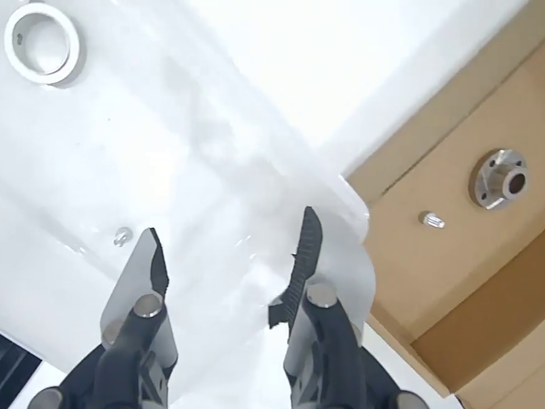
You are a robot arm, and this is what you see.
width of the metal flange? Answer in centimetres. Format: JSON Answer: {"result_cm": 5.4}
Range to the metal flange? Answer in centimetres. Format: JSON Answer: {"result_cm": 25.9}
What is the distance between the camera and the small metal pin? Answer in centimetres. Format: JSON Answer: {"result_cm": 28.1}
